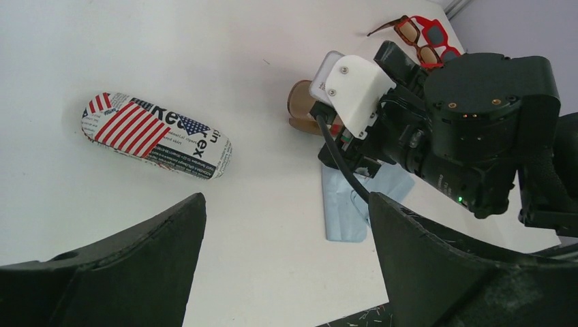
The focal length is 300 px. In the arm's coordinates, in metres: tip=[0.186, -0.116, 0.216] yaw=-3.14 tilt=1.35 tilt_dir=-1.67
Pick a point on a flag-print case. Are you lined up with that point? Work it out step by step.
Flag-print case: pixel (149, 133)
Going straight down, the gripper lands at: (209, 257)
Offset right in the image ≈ -0.084 m
Offset up in the image ≈ 0.119 m
Image right, in the arm's axes = (cos(yaw), sin(yaw)) = (cos(-3.14), sin(-3.14)) = (-1.000, -0.002)
Image up, in the arm's axes = (-sin(yaw), cos(yaw)) = (0.002, -1.000)
Move = offset right × image right + offset up × image up = -0.084 × (-1.000, -0.002) + 0.119 × (0.002, -1.000) = (0.084, -0.119) m
Target = tip + move = (0.186, -0.116) + (0.084, -0.119) = (0.270, -0.235) m
Distance to move = √(0.084² + (-0.119)²) = 0.146 m
Lined up (within 0.02 m)? 0.146 ≥ 0.02, so no
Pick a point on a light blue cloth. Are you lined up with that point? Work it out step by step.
Light blue cloth: pixel (392, 182)
Going straight down, the gripper lands at: (209, 257)
Offset right in the image ≈ 0.280 m
Offset up in the image ≈ 0.136 m
Image right, in the arm's axes = (cos(yaw), sin(yaw)) = (cos(-3.14), sin(-3.14)) = (-1.000, -0.002)
Image up, in the arm's axes = (-sin(yaw), cos(yaw)) = (0.002, -1.000)
Move = offset right × image right + offset up × image up = 0.280 × (-1.000, -0.002) + 0.136 × (0.002, -1.000) = (-0.280, -0.137) m
Target = tip + move = (0.186, -0.116) + (-0.280, -0.137) = (-0.094, -0.253) m
Distance to move = √((-0.280)² + (-0.137)²) = 0.312 m
Lined up (within 0.02 m)? 0.312 ≥ 0.02, so no
